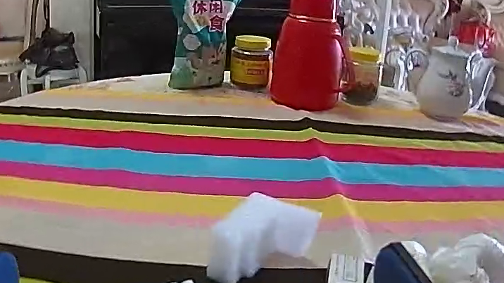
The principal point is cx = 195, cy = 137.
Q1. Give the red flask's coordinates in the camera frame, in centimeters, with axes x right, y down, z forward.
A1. (20.8, -14.4, 76.8)

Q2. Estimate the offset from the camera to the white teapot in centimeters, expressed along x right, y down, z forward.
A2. (49.8, -9.2, 75.0)

